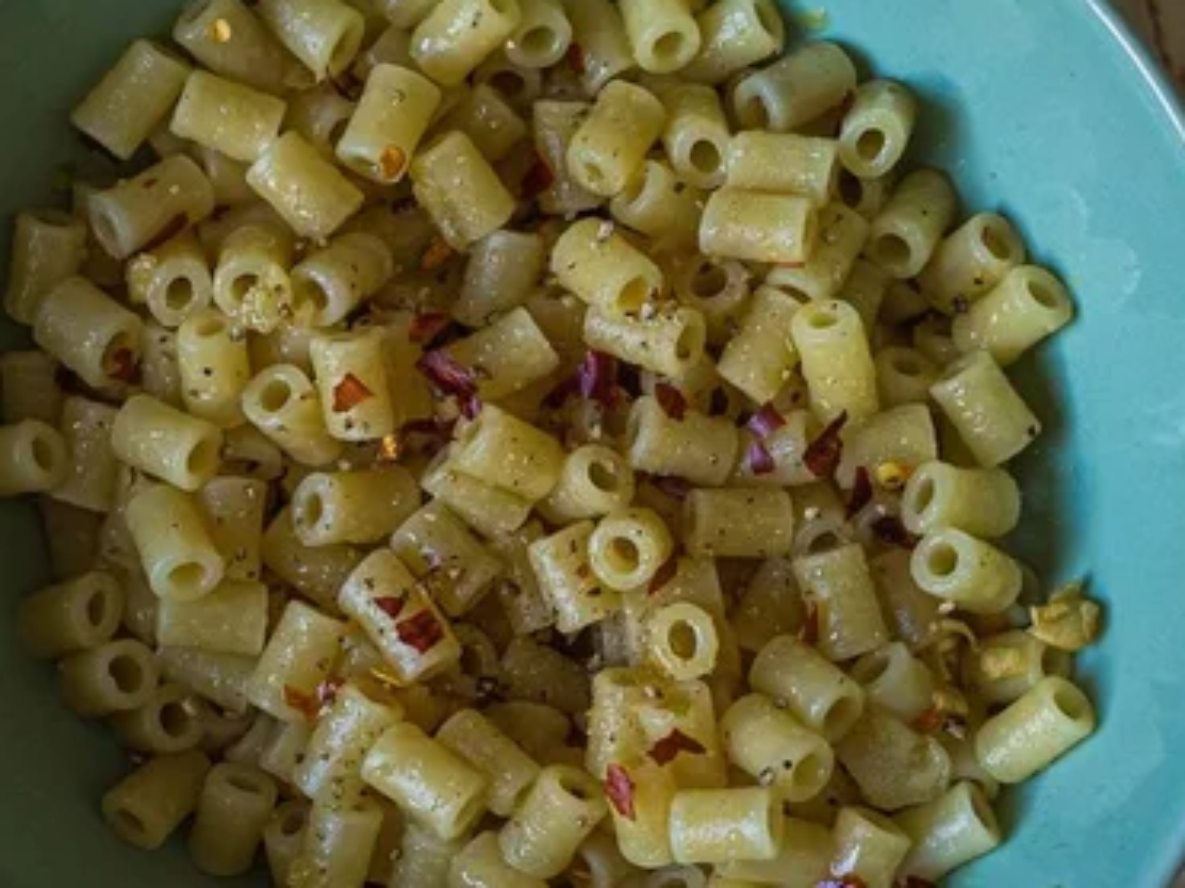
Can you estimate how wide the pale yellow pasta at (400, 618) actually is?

0.3 inches

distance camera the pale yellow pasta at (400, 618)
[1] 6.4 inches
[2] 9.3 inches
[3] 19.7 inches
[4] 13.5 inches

4

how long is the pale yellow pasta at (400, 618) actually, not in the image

0.6 inches

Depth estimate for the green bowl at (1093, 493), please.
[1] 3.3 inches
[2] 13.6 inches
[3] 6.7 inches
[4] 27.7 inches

2

